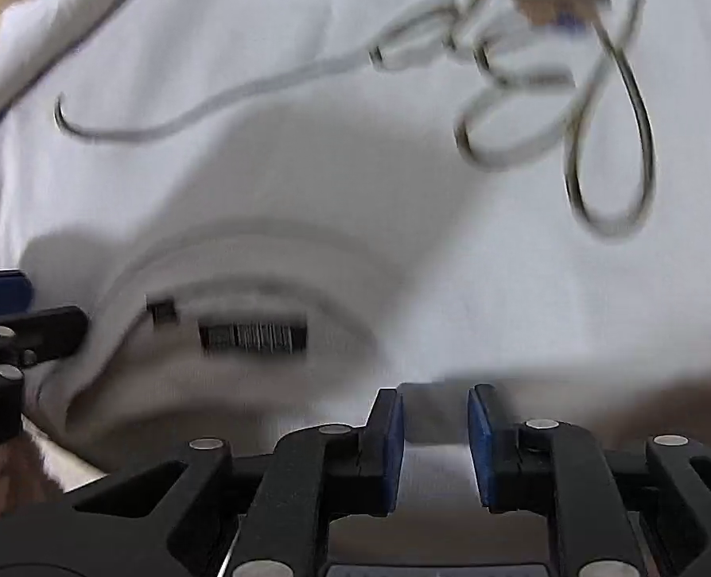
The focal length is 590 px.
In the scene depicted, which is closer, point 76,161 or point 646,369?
point 646,369

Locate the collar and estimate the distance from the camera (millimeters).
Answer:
[242, 276], 188 millimeters

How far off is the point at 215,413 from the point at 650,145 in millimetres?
169

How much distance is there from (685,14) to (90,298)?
0.874 feet

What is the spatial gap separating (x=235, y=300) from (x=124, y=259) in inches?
2.04

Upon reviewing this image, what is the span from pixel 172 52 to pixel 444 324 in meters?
0.187

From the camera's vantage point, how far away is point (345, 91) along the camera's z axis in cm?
22.0

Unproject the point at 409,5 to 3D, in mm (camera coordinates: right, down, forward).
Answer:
(21, -125, 240)

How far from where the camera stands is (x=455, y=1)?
0.771ft

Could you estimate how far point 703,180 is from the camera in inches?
6.73

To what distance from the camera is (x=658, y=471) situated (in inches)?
3.06

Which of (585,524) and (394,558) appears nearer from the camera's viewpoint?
(585,524)

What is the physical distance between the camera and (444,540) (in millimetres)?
162

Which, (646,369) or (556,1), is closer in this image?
(646,369)

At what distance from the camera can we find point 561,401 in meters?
0.153

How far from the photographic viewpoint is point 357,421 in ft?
0.549

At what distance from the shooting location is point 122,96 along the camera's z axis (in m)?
0.246

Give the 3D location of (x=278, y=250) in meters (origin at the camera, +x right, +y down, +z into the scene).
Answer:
(-0.025, -0.012, 0.190)
